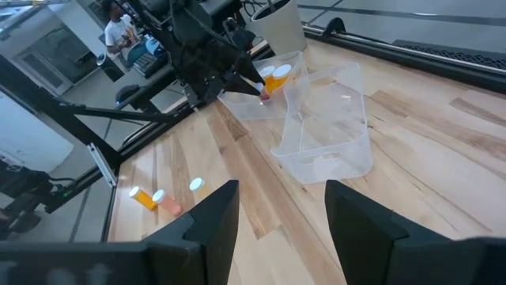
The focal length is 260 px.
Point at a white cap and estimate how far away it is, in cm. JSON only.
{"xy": [281, 71], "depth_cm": 56.7}
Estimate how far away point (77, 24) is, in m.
4.112
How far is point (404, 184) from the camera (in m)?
0.333
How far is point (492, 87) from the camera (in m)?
0.361
